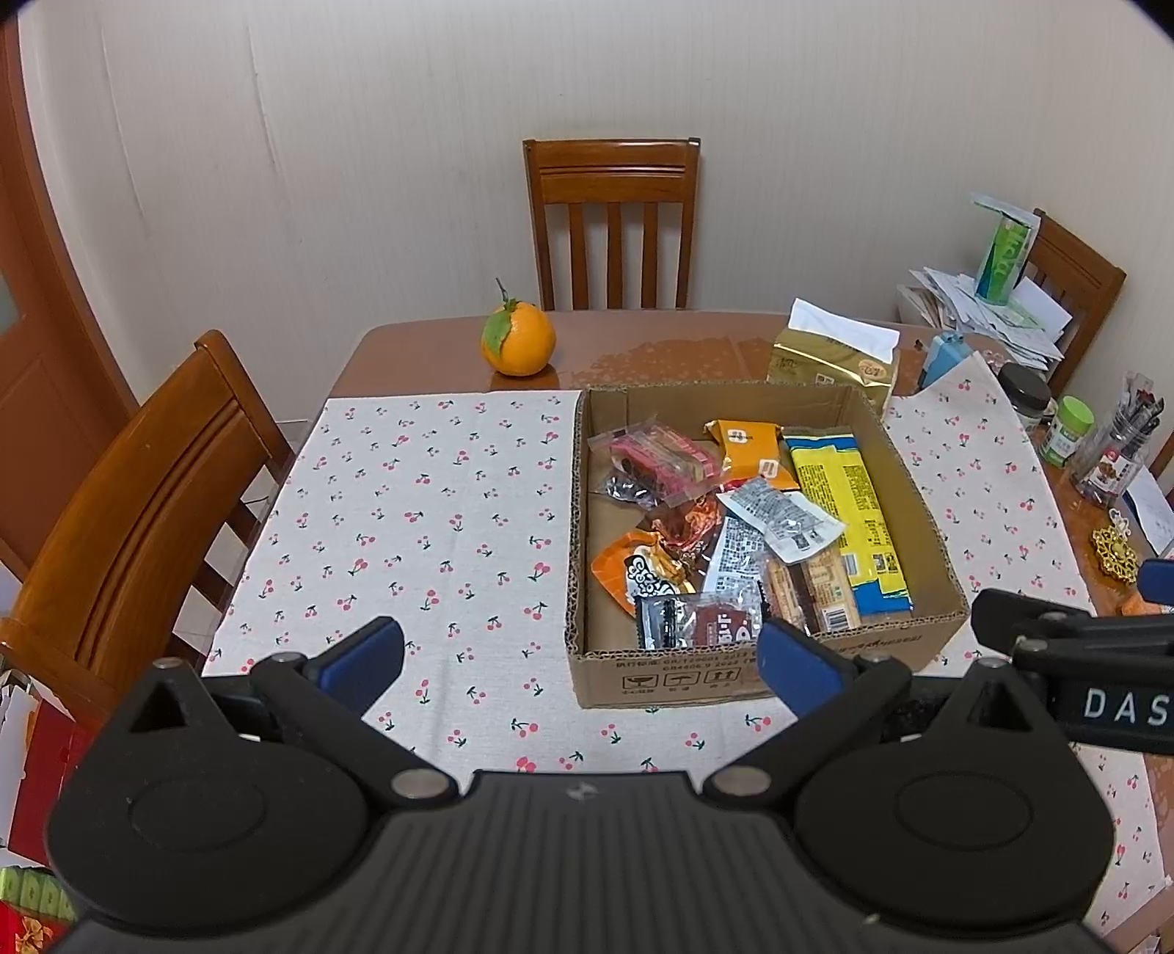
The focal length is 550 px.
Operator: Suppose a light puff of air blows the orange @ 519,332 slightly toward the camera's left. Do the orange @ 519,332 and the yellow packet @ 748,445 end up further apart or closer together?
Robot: further apart
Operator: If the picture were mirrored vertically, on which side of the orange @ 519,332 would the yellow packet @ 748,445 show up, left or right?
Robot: right
